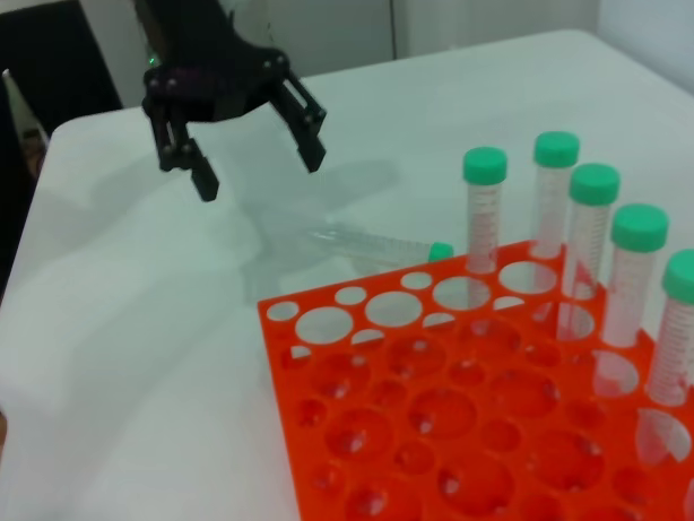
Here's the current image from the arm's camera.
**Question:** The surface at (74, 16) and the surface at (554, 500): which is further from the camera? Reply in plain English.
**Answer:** Ranking the surface at (74, 16) and the surface at (554, 500) by depth, the farther comes out as the surface at (74, 16).

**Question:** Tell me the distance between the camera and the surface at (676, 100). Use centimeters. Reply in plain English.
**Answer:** The camera's distance to the surface at (676, 100) comes out to 65.2 cm.

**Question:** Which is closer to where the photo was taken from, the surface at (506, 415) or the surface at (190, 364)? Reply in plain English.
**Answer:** Comparing how far the surface at (506, 415) and the surface at (190, 364) are from the camera, the nearer is the surface at (506, 415).

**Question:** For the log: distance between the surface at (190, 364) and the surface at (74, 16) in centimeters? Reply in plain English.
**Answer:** distance from the surface at (190, 364) to the surface at (74, 16) is roughly 99.6 cm

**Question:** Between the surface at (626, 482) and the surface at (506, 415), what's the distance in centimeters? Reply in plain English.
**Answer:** The surface at (626, 482) and the surface at (506, 415) sit about 5.3 cm from each other.

